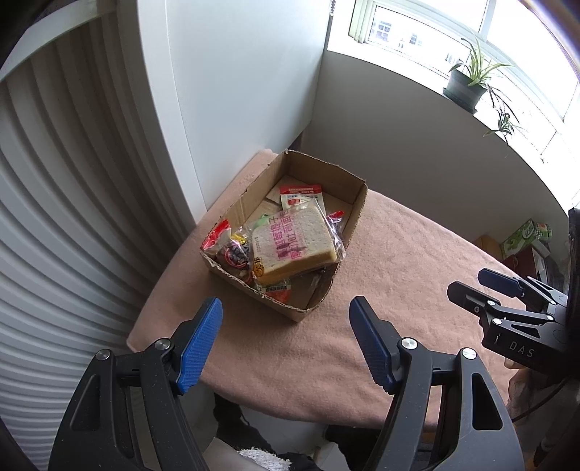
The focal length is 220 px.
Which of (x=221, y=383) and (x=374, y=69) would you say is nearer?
(x=221, y=383)

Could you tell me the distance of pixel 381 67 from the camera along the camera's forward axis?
494mm

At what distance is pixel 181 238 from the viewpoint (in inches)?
17.74

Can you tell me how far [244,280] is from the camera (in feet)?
0.957

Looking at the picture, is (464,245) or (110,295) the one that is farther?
(464,245)

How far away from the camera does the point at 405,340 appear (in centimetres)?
7.0

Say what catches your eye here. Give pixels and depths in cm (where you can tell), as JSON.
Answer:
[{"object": "potted plant", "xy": [467, 83]}, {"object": "white cabinet panel", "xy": [225, 90], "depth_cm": 26.7}, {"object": "open cardboard box", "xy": [356, 212], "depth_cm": 33.9}, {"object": "ribbed shutter", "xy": [54, 218]}]

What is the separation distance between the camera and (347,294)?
0.315 metres

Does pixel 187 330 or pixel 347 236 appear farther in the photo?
pixel 347 236

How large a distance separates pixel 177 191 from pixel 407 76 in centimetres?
72.4

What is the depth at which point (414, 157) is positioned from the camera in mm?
688

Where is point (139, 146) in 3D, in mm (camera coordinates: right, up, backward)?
(-199, 128, -236)

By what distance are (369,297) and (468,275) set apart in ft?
0.859

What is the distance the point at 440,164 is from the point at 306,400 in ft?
2.777

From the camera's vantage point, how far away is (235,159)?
1.324 ft

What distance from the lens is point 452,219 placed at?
0.794 m

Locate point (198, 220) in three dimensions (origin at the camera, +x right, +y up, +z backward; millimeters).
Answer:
(-149, 35, -358)

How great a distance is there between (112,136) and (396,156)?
856 mm
